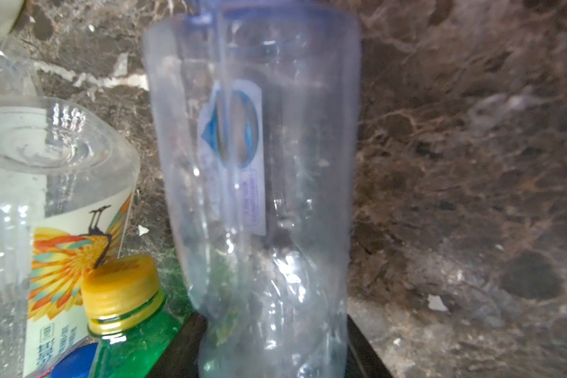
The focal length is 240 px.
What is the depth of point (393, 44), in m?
0.083
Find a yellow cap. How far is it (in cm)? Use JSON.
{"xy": [120, 288], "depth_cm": 10.0}
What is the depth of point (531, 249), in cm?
8.2
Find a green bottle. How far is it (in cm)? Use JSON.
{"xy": [135, 330], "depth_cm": 10.4}
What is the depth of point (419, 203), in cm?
9.1
